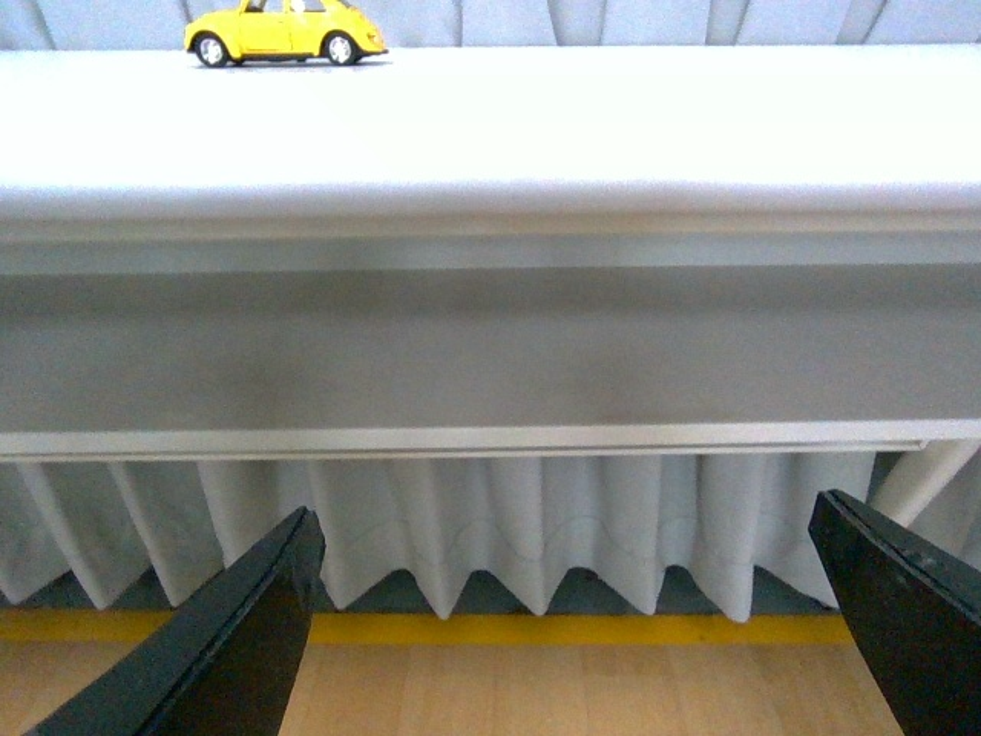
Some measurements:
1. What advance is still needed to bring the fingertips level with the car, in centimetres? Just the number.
41.2
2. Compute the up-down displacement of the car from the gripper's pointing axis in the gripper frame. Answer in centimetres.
6.1 up
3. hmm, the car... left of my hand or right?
left
